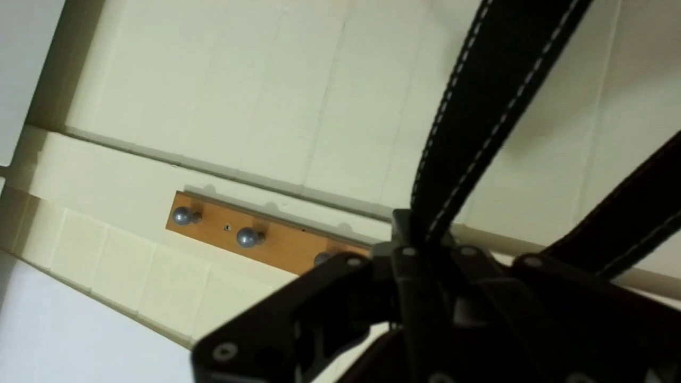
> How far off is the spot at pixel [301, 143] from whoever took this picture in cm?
41.7
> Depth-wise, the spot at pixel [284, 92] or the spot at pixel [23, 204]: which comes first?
spot at pixel [284, 92]
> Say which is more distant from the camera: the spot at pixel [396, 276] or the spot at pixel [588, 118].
spot at pixel [588, 118]
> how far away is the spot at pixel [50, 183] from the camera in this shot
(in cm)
53.5
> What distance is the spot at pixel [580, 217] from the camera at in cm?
31.5
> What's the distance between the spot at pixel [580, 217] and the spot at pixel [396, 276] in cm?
27.2
